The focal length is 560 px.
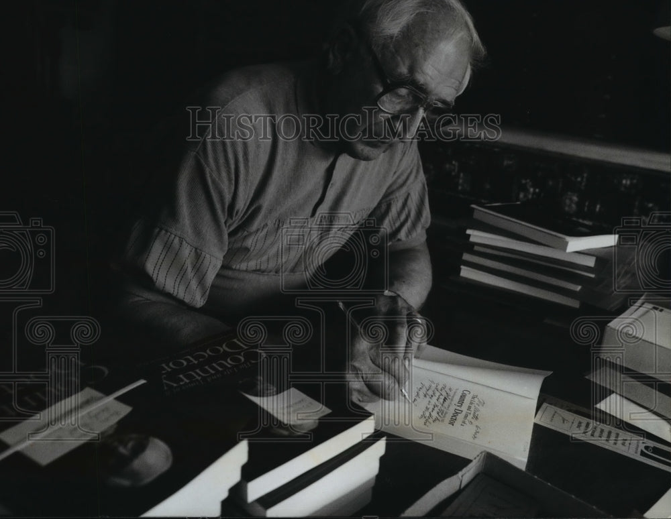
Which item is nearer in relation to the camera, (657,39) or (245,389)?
(245,389)

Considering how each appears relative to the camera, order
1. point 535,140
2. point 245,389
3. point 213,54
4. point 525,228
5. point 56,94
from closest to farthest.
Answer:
point 245,389 → point 56,94 → point 213,54 → point 525,228 → point 535,140

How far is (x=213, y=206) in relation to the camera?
0.91m

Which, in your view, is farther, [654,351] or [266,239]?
[266,239]

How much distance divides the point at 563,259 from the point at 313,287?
1.68 feet

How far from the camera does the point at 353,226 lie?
1239 mm

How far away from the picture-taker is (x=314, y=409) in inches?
24.0

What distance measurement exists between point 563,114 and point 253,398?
1.18 meters

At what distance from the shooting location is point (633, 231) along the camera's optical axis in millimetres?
1306

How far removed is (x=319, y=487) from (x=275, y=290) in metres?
0.62

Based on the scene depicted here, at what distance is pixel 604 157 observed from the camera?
4.47ft

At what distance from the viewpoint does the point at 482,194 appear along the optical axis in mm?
1510

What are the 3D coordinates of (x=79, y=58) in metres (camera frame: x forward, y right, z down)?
(0.81, -0.37, -0.29)

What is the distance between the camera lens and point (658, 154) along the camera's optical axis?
1353 millimetres

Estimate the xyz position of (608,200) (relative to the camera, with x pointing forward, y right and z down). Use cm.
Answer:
(141, 68, -15)

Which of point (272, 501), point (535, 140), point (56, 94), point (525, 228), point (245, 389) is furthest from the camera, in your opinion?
point (535, 140)

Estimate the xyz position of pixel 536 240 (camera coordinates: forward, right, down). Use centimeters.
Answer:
(116, 41, -4)

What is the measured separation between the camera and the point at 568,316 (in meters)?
1.14

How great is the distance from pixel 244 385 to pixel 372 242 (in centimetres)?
72

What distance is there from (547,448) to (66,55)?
32.9 inches

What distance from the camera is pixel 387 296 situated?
93 centimetres

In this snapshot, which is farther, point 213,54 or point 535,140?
point 535,140

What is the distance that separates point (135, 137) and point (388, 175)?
1.77ft
